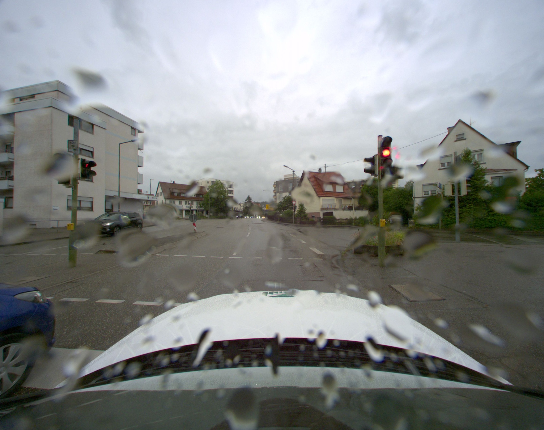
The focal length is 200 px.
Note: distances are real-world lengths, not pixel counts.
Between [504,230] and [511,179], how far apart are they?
5.57m

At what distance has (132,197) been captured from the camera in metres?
28.9

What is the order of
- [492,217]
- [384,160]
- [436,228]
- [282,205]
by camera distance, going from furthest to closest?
1. [282,205]
2. [436,228]
3. [492,217]
4. [384,160]

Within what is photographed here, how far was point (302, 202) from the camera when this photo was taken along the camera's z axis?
121ft

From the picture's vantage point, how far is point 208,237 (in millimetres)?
14852

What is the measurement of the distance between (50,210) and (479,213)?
39782mm

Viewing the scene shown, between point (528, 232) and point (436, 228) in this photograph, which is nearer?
point (528, 232)

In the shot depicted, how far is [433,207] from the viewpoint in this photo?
20.2 m

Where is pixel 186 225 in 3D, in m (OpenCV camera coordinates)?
(-6.31, 0.79, 14.43)

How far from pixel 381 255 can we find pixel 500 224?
18.4 meters

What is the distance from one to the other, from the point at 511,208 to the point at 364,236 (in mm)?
18701

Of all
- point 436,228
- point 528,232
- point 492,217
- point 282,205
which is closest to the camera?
point 528,232

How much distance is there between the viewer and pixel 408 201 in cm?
2722

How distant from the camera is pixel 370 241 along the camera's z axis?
7.34 meters

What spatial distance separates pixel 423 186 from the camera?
23.1 m

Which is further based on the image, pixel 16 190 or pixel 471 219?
pixel 16 190

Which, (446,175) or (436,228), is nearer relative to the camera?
(436,228)

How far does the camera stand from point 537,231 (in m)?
15.6

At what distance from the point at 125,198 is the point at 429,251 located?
116 feet

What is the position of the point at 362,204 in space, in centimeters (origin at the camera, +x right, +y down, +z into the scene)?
(1711, -182, 4038)

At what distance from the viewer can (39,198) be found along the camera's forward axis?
2025 cm

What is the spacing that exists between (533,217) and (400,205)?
41.7ft

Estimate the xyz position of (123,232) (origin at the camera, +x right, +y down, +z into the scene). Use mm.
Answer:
(-10703, 1276, 14276)
